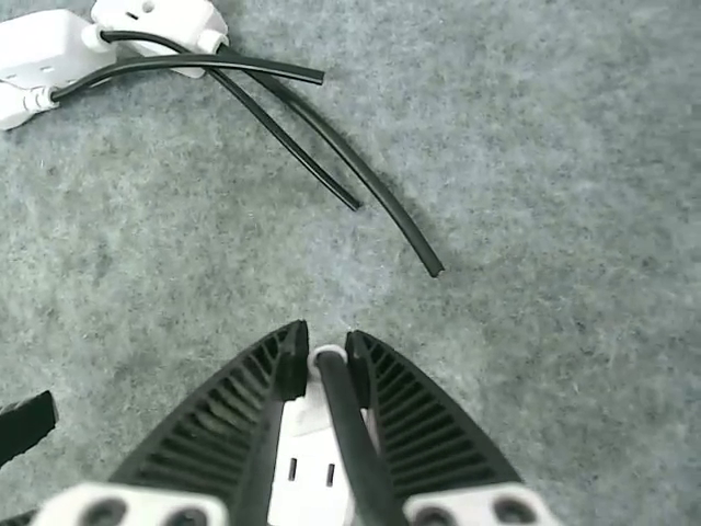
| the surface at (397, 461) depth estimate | 8.7 cm |
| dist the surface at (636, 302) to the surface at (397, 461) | 11.6 cm |
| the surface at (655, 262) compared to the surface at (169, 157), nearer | the surface at (655, 262) |
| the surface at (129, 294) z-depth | 20.4 cm |
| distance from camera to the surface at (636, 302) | 16.2 cm |
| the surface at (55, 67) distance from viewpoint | 20.7 cm |
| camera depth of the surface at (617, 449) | 15.6 cm |
